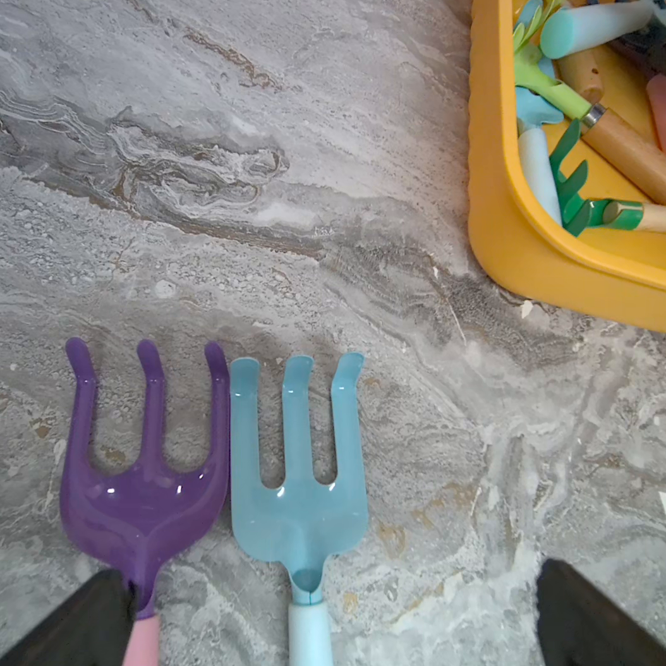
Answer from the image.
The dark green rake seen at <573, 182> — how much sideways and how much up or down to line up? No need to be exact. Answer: 158 mm to the right, 49 mm up
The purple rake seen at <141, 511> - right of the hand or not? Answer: No
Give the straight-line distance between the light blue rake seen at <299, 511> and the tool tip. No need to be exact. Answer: 105 mm
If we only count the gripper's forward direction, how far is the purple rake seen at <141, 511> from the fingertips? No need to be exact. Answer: 69 mm
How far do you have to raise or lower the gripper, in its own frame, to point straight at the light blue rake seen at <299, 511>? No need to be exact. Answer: 66 mm down
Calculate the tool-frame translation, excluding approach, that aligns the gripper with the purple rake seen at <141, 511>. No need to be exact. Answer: 81 mm to the left, 54 mm down
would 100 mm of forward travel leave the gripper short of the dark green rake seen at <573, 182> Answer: Yes
